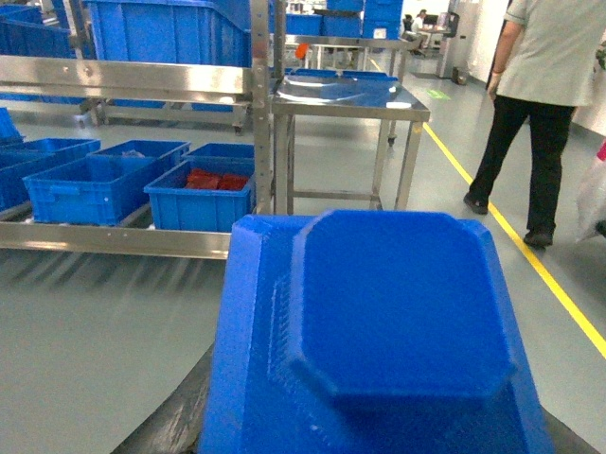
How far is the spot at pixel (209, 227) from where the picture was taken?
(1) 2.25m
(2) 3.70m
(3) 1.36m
(3)
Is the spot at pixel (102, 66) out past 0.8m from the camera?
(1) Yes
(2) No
(1)
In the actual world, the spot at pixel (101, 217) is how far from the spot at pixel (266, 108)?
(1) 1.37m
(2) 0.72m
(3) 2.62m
(2)
